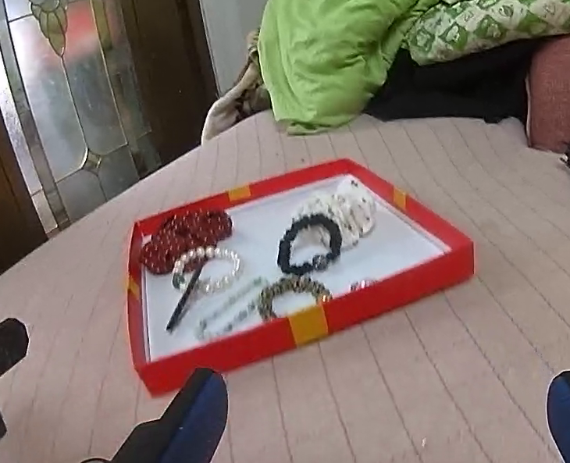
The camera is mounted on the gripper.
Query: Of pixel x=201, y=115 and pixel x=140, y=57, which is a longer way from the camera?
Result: pixel x=201, y=115
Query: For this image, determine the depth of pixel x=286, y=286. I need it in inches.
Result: 15.3 in
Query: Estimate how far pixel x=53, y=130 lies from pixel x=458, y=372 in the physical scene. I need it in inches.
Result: 39.0 in
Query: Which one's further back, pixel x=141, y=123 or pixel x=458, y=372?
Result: pixel x=141, y=123
